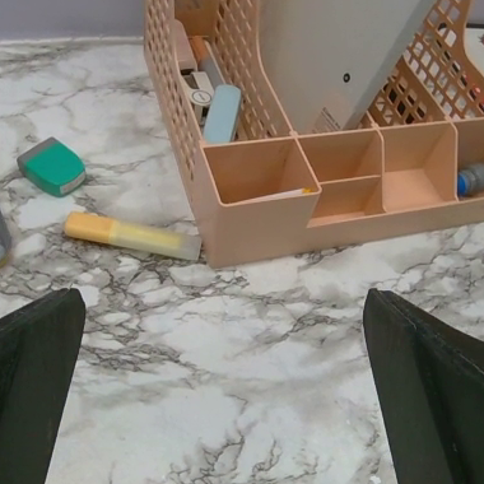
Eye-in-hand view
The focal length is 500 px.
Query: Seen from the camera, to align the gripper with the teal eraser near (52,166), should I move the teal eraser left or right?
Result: Right.
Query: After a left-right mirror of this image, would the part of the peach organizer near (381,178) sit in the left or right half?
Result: Left.
